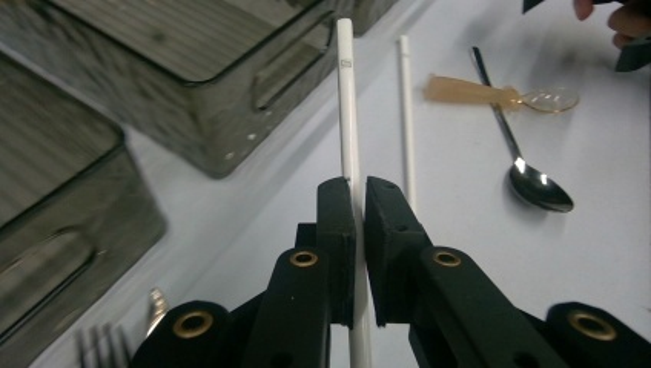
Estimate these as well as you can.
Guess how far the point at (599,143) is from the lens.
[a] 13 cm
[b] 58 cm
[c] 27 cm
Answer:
[c] 27 cm
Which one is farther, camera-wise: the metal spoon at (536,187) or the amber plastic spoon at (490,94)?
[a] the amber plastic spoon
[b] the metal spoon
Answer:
[a] the amber plastic spoon
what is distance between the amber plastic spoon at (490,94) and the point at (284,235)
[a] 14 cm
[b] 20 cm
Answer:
[b] 20 cm
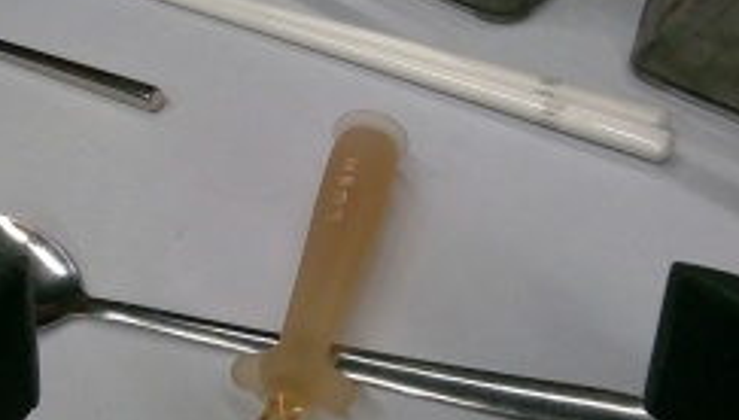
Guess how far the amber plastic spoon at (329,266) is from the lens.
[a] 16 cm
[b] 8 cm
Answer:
[a] 16 cm
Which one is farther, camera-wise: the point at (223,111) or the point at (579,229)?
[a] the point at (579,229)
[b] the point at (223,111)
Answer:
[b] the point at (223,111)
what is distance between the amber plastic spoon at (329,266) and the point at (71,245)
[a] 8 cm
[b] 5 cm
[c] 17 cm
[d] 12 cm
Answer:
[a] 8 cm
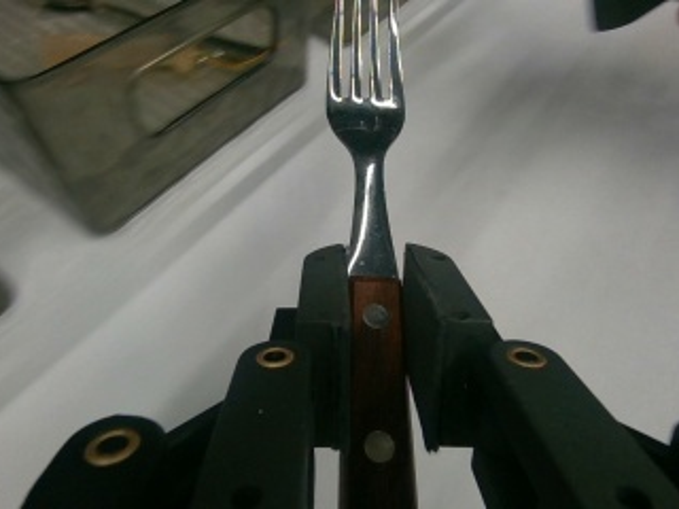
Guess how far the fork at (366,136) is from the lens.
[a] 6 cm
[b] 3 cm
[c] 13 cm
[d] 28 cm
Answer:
[c] 13 cm
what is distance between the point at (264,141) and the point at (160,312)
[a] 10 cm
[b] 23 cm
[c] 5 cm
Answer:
[a] 10 cm
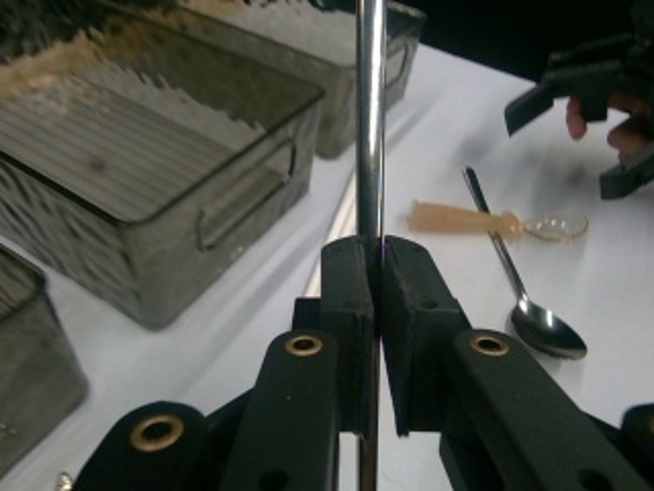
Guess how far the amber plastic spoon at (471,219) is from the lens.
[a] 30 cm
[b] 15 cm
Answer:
[a] 30 cm
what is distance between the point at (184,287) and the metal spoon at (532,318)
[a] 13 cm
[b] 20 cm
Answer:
[b] 20 cm
